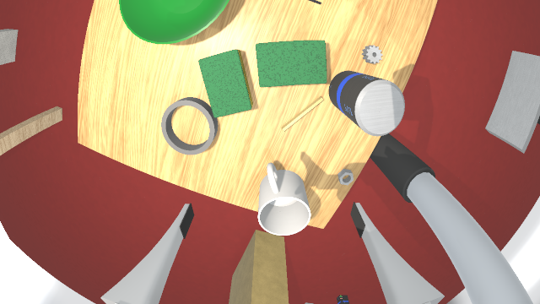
<question>I need to know: is the mug near (283, 209) over 30 inches from the camera? Return a boolean.</question>
<answer>false</answer>
<question>Is the gear near (372, 54) nearer than 19 inches to the camera or not? Return a boolean.</question>
<answer>true</answer>
<question>The mug near (283, 209) from the nut near (346, 180), distance? Tell me briefly.</question>
<answer>About 5.2 inches, straight-line.</answer>
<question>Please give distance of the can near (368, 101) from the sponge near (291, 62). Answer in a sentence.</question>
<answer>I'd say 4.7 inches.</answer>
<question>Is the can near (368, 101) further back in the scene than the nut near (346, 180)? Return a boolean.</question>
<answer>false</answer>
<question>depth of the surface at (449, 139)
Tell me briefly.</question>
<answer>Roughly 43.8 inches from the viewpoint.</answer>
